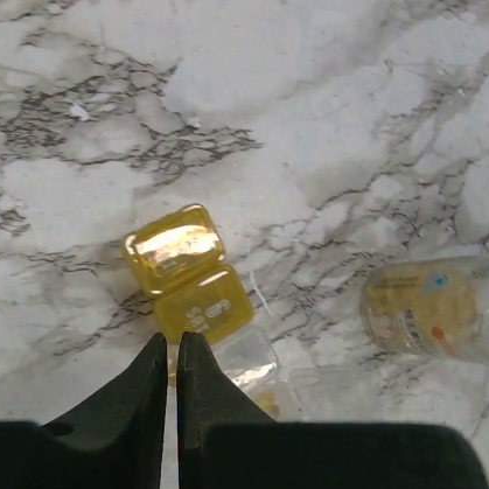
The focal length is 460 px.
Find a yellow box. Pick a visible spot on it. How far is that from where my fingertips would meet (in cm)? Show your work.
Where the fingertips would meet: at (175, 343), depth ≈ 14.9 cm
Yellow box: at (174, 250), depth ≈ 19.2 cm
Ahead = object depth - fingertip depth = 19.2 - 14.9 = 4.3 cm
Right of the fingertips ≈ -0.3 cm
Down from the fingertips ≈ -3.3 cm
Distance = √(ahead² + right² + down²) = √(4.3² + (-0.3)² + (-3.3)²) = 5.4 cm
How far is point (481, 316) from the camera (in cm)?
18.9
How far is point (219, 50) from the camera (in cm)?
23.0
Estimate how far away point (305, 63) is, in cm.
24.7
